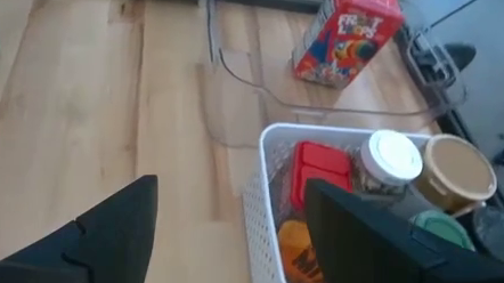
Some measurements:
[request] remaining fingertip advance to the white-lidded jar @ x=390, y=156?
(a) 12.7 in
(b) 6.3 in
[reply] (b) 6.3 in
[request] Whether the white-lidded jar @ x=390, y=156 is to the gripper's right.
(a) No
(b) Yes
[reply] (b) Yes
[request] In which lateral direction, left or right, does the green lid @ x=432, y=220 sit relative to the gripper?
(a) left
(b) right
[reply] (b) right
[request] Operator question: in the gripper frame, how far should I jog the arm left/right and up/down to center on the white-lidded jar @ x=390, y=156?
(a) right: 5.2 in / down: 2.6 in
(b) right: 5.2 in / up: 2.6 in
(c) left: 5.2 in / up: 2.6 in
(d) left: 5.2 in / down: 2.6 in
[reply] (a) right: 5.2 in / down: 2.6 in
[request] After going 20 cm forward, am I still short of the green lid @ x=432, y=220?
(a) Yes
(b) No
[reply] (b) No
